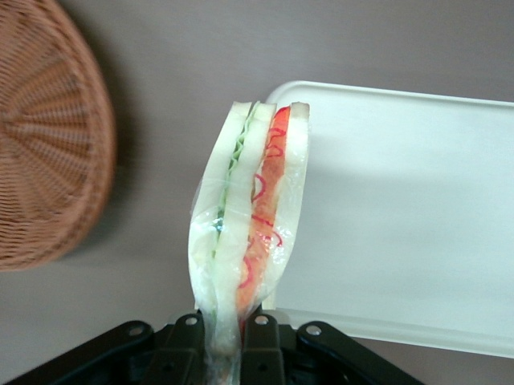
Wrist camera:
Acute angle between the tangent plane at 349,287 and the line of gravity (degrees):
89
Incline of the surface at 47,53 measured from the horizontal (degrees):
4
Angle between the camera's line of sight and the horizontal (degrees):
74
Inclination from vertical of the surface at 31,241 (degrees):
31
